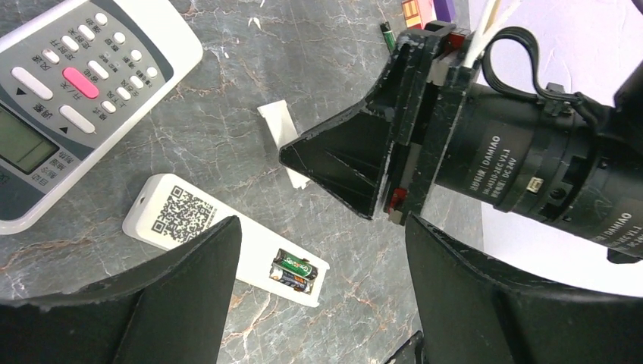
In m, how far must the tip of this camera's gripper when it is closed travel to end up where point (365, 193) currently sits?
0.053

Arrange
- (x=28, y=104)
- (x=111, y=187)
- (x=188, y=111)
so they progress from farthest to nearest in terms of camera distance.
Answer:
(x=188, y=111) > (x=111, y=187) > (x=28, y=104)

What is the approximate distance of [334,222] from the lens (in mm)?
303

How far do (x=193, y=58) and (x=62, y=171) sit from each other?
8.9 cm

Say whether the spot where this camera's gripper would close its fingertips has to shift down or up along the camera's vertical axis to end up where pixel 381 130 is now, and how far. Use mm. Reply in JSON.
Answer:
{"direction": "up", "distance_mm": 46}

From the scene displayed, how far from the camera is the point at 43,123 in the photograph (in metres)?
0.132

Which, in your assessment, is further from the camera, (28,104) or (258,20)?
(258,20)

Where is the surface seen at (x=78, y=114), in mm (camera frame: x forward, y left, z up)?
(140, 107, 30)

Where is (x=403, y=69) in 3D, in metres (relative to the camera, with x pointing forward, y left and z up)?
(0.145, -0.034, 0.050)

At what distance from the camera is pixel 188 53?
0.597 feet

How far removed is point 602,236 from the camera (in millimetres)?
143

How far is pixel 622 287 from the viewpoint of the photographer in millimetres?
593

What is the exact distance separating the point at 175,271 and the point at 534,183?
146 mm

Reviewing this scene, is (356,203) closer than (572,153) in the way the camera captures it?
No

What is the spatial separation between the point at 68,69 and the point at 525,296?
18.0 cm

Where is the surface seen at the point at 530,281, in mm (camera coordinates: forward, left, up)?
(77, -48, -23)

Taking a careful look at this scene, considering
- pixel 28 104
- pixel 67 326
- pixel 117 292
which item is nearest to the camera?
pixel 67 326

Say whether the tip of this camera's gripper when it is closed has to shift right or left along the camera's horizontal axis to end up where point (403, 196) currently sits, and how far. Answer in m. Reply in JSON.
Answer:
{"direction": "right", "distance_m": 0.043}

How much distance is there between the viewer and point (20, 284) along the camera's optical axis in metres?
0.137

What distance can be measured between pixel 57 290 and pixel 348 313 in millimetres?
233

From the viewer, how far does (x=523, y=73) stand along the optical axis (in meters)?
0.664

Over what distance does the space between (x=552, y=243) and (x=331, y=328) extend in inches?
22.82

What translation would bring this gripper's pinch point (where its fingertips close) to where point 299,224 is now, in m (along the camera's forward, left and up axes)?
(0.118, 0.020, -0.015)

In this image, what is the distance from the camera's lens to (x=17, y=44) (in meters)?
0.127

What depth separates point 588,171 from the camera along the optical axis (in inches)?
5.33

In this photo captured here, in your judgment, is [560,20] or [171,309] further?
[560,20]

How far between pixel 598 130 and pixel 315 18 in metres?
0.237
